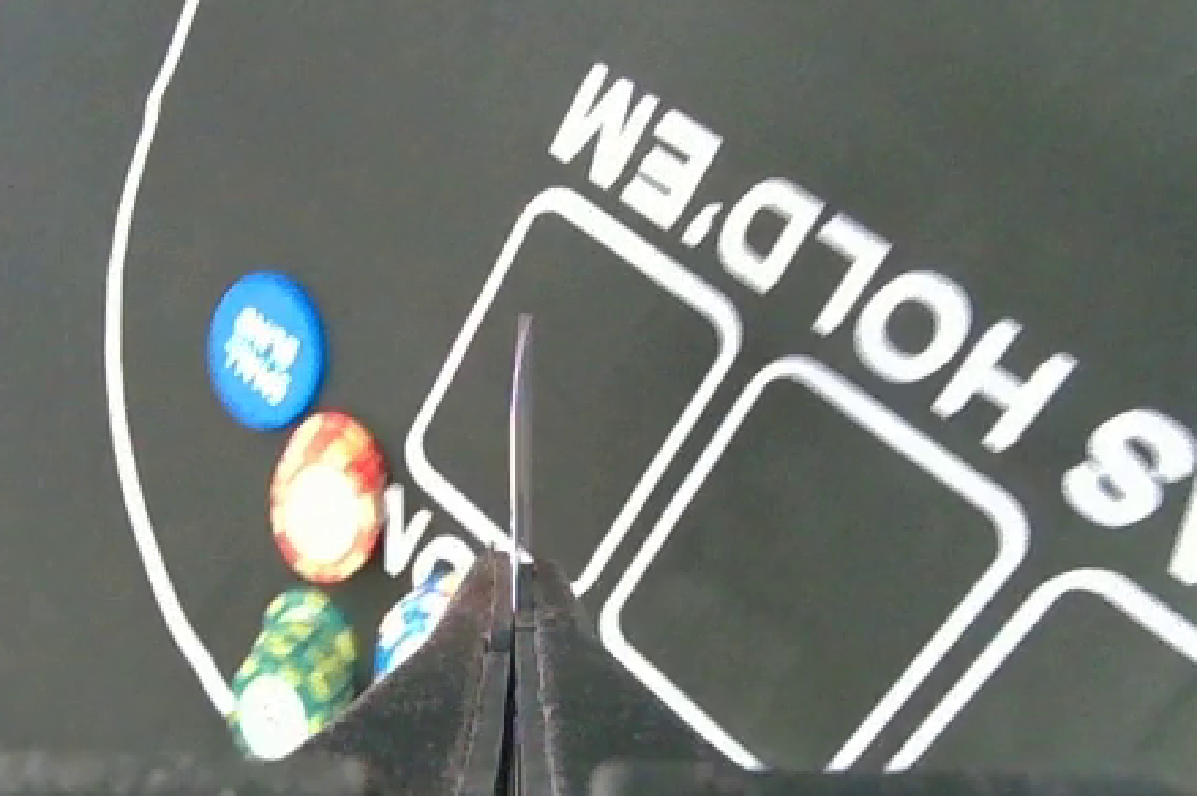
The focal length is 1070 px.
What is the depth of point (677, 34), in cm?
26.0
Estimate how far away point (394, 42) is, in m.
0.308
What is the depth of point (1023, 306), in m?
0.223
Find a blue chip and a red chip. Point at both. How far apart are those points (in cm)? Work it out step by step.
Blue chip: at (268, 339), depth ≈ 34.2 cm
Red chip: at (328, 481), depth ≈ 31.7 cm
Offset across the image ≈ 5.0 cm
Depth offset = 34.2 − 31.7 = 2.5 cm
Total distance = √(offset across the image² + depth offset²) = √(5.0² + 2.5²) = 5.6 cm
